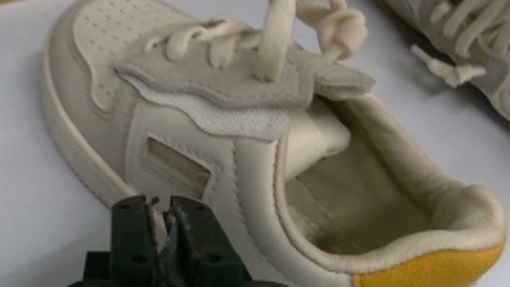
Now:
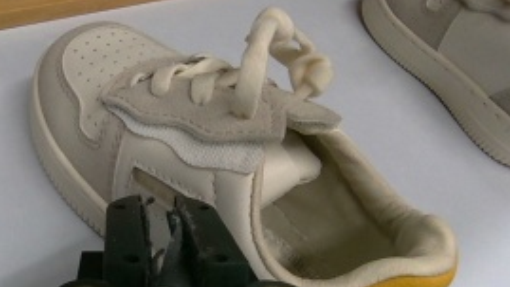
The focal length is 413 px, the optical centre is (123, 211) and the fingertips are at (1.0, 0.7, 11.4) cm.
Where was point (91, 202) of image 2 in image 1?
[105, 176]
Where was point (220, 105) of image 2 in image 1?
[241, 68]
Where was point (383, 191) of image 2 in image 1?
[420, 162]
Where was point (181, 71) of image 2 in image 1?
[198, 34]
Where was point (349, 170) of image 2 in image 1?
[382, 139]
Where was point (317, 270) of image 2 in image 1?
[344, 248]
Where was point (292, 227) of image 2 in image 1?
[317, 203]
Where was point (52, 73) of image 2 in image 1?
[63, 42]
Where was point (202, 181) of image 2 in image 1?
[221, 150]
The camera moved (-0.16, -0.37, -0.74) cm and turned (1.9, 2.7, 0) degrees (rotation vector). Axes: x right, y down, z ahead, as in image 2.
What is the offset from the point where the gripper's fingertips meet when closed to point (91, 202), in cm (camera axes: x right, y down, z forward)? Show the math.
Same point in image 1: (105, 176)
Lens distortion: small
Without the rotation = (105, 176) rotated by (-1.9, -2.7, 0) degrees = (86, 190)
Shift in y = 190 - 202 = -12 px
Pixels from centre = 190 - 211 = -21 px
Depth = (focal length × move down - pixels from centre × move ahead) / shift = (413 × (-0.37) - (-21) × (-0.74)) / (-12) = (-152.81 - 15.54) / (-12) = -168.35 / (-12) = 14.0 cm
Right of the camera = (x - centre x) × depth / focal length = (91 - 123) × 14.0 / 413 = -1.1 cm
Down from the camera = (y - centre y) × depth / focal length = (202 - 211) × 14.0 / 413 = -0.3 cm
From the fingertips = (right, down, depth) - fingertips = (-1.1, -0.3, 14.0) - (1.0, 0.7, 11.4) = (-2.1, -1.0, 2.6) cm
Between the fingers? no
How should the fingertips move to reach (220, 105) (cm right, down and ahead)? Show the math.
Same point in image 1: (241, 68)
Lens distortion: small
Without the rotation = (241, 68) rotated by (-1.9, -2.7, 0) degrees = (219, 85)
Shift in y = 85 - 105 = -20 px
Pixels from centre = 85 - 211 = -126 px
Depth = (focal length × move down - pixels from centre × move ahead) / shift = (413 × (-0.37) - (-126) × (-0.74)) / (-20) = (-152.81 - 93.24) / (-20) = -246.05 / (-20) = 12.3 cm
Right of the camera = (x - centre x) × depth / focal length = (220 - 123) × 12.3 / 413 = 2.9 cm
Down from the camera = (y - centre y) × depth / focal length = (105 - 211) × 12.3 / 413 = -3.2 cm
From the fingertips = (right, down, depth) - fingertips = (2.9, -3.2, 12.3) - (1.0, 0.7, 11.4) = (1.9, -3.9, 0.9) cm
Between the fingers? no
